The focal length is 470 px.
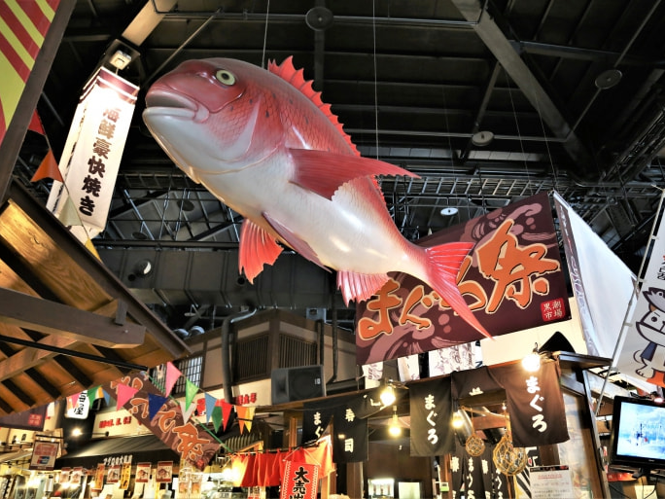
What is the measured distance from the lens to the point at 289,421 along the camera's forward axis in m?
10.9

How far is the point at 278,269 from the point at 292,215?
9.97m

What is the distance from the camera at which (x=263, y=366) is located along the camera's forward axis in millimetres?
15306

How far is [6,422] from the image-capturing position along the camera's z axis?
26.6 feet

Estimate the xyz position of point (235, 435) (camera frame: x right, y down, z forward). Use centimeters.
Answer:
(-311, 597, 1501)

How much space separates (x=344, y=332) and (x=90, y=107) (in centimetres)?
1330

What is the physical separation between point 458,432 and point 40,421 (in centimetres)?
1027

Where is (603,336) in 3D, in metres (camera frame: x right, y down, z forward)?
(3.12, 1.00, 5.35)

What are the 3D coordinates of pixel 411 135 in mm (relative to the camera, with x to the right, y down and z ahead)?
(1745, -2504, 10258)

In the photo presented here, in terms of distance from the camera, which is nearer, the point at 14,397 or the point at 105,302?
the point at 105,302

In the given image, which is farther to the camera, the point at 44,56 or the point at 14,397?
the point at 14,397

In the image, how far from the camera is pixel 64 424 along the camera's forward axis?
67.6ft

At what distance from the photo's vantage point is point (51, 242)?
11.9 feet

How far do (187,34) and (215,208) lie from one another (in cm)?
717

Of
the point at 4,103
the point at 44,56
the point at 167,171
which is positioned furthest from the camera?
the point at 167,171

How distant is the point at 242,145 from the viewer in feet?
6.07

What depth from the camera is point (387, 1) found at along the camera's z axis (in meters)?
7.56

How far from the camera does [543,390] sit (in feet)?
20.1

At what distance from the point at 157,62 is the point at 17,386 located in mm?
6157

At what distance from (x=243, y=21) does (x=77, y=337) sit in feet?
20.8

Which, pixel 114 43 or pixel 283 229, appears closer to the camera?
pixel 283 229

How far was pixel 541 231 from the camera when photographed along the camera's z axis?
16.6ft

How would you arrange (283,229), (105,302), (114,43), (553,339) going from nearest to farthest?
(283,229) → (105,302) → (553,339) → (114,43)
